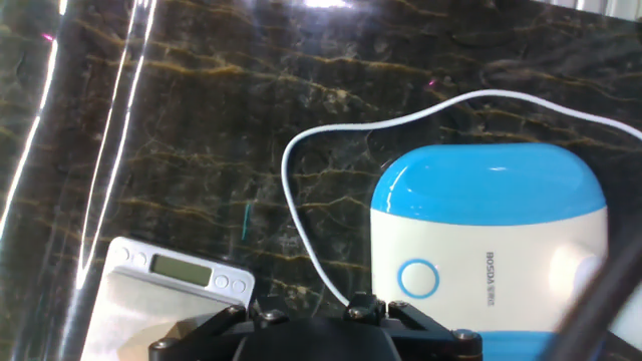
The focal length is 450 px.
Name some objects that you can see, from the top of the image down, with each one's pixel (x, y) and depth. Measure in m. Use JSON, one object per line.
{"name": "blue and white device", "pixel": [500, 242], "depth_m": 0.292}
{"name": "silver digital scale", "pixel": [145, 292], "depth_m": 0.318}

